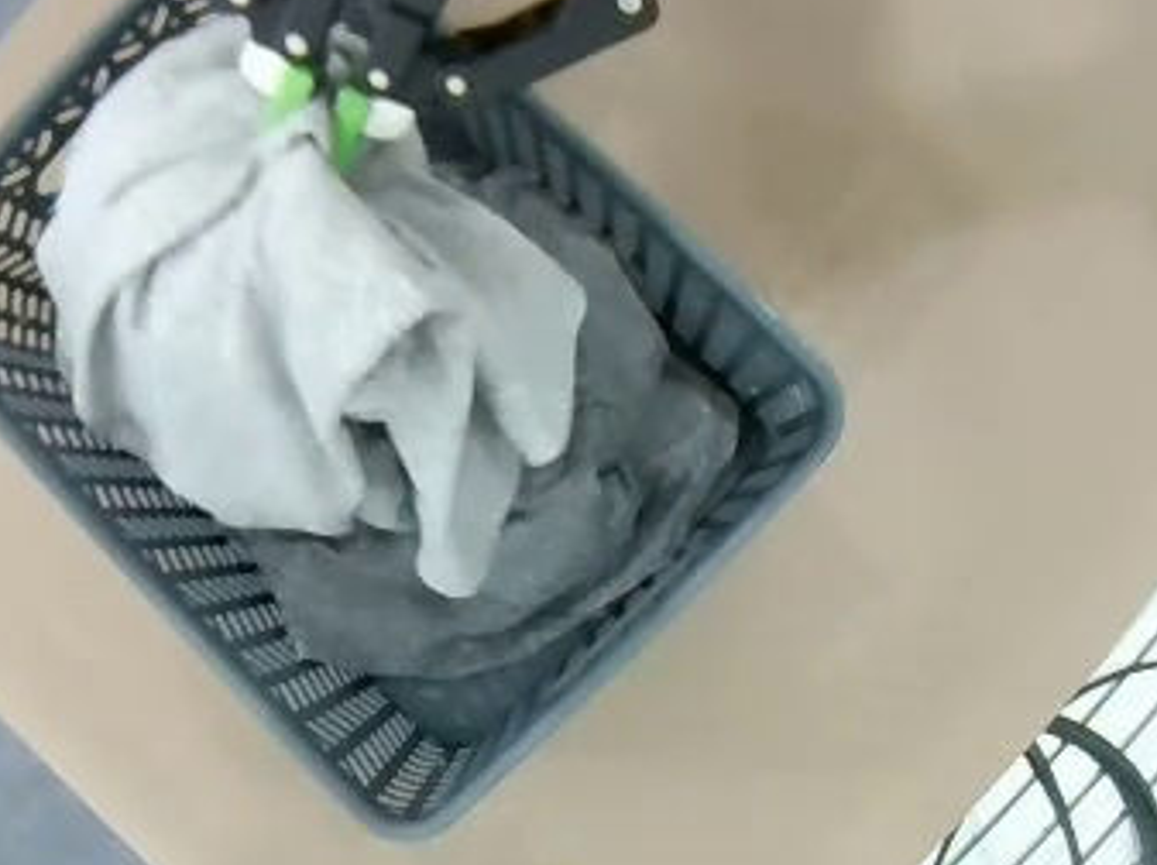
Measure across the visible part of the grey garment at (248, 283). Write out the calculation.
Real span ≈ 16.4 cm
Edge pixels: (62, 163), (529, 465)
Span in the image = sqrt((529 - 62)^2 + (465 - 163)^2) = 556 px
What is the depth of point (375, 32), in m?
0.275
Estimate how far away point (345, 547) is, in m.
0.475
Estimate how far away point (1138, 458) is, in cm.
49.0
